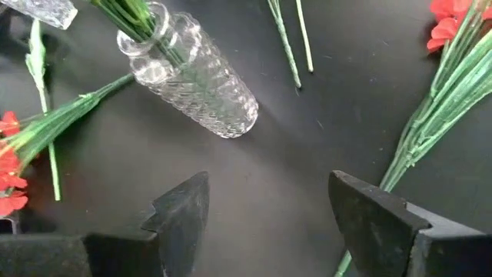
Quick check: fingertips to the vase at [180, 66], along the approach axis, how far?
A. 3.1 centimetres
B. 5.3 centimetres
B
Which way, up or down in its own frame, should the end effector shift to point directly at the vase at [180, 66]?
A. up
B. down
A
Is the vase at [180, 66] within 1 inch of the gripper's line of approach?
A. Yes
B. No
B
